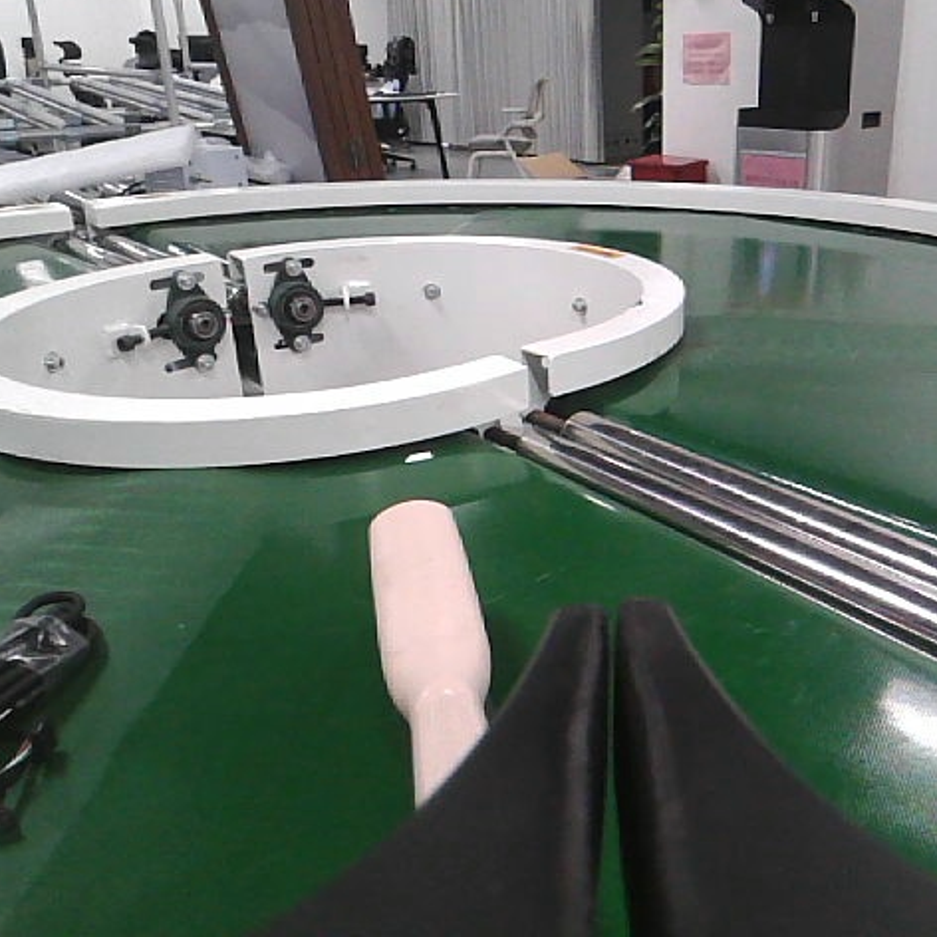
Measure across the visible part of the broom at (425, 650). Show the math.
Physical size ~ 3.7 cm
Endpoints: (381, 660), (486, 637)
Apparent size = sqrt((486 - 381)**2 + (660 - 637)**2) = 107 px
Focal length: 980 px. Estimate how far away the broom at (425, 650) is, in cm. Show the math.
Distance from the camera = focal length * physical size / apparent size = 980 * 3.7 / 107 = 33.9 cm
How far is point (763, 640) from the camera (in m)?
0.438
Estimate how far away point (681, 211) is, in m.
1.578
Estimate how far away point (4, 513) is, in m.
0.569
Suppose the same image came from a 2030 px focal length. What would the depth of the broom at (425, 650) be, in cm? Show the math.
Distance from the camera = focal length * physical size / apparent size = 2030 * 3.7 / 107 = 70.2 cm
